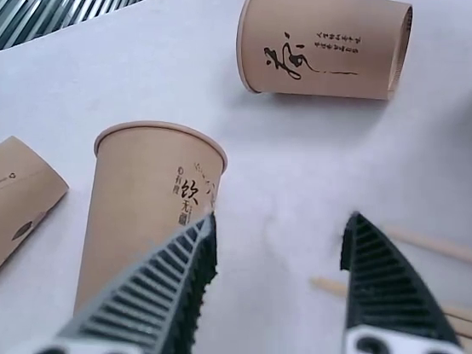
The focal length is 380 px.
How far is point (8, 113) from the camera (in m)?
0.436
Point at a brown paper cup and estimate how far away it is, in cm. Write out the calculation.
Pixel: (309, 40)
Opposite edges: (237, 28), (402, 63)
Apparent size = sqrt((402 - 237)^2 + (63 - 28)^2) = 169 px
Physical size ≈ 10.1 cm
Depth = focal length * physical size / apparent size = 380 * 10.1 / 169 = 22.7 cm
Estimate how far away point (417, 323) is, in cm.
8.0
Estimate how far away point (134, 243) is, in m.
0.163
